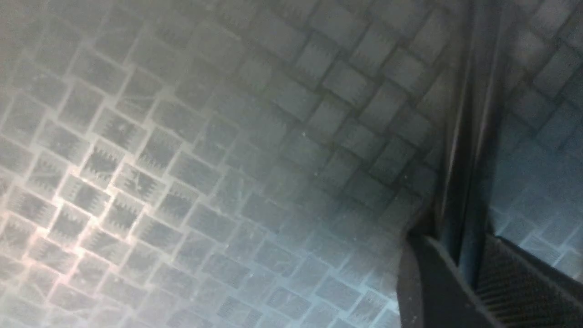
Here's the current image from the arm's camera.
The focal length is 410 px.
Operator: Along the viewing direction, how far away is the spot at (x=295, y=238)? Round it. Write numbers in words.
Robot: Five inches.
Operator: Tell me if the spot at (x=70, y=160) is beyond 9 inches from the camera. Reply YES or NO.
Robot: NO.
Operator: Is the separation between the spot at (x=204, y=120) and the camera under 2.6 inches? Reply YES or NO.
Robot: NO.
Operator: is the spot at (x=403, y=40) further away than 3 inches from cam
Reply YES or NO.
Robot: YES.
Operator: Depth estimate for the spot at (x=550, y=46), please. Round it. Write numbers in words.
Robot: Four inches.
